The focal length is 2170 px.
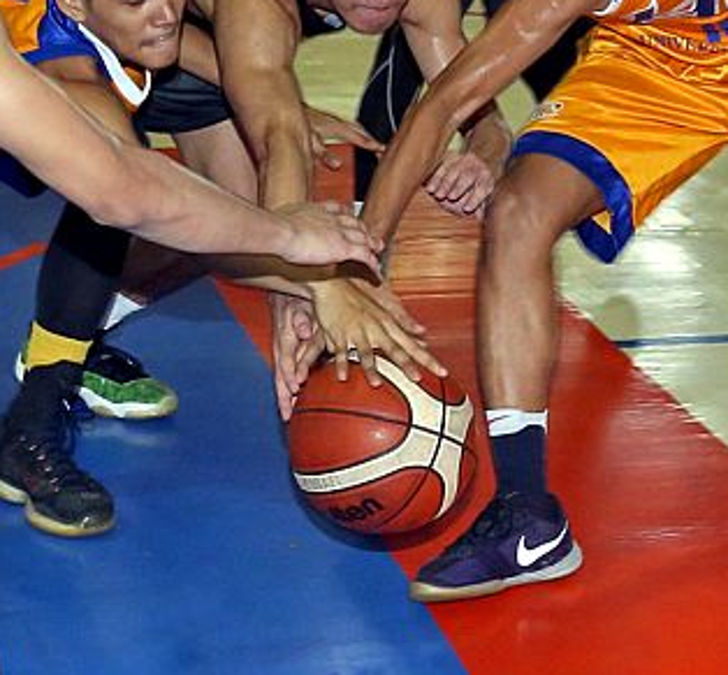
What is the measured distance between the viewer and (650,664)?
421 centimetres

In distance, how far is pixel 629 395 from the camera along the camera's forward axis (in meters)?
5.51

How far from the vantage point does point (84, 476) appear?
4807 millimetres

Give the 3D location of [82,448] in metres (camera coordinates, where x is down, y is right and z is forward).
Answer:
(0.27, -0.68, 5.20)

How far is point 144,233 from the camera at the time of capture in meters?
3.26

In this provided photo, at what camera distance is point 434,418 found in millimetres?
4255

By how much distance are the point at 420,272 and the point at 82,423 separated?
137 centimetres

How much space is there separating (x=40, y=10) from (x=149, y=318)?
1545 millimetres

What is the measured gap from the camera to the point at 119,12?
4.48 metres

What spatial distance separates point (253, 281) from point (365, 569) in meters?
0.74

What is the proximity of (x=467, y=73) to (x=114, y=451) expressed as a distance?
135 centimetres

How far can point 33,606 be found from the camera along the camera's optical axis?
4.42 metres

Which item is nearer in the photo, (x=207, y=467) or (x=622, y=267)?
(x=207, y=467)

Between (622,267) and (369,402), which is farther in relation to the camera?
(622,267)

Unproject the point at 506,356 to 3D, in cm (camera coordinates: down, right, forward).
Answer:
(4, 29, 451)

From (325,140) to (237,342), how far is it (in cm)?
97

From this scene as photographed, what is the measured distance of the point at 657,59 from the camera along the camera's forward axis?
195 inches

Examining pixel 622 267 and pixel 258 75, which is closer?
pixel 258 75

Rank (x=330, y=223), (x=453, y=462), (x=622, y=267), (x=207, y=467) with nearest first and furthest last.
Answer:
(x=330, y=223), (x=453, y=462), (x=207, y=467), (x=622, y=267)

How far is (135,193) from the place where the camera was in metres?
3.18

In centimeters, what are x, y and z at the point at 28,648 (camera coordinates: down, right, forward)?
(61, -66, 424)

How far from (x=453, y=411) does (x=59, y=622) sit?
0.90 meters

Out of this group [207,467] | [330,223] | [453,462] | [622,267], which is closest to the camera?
[330,223]
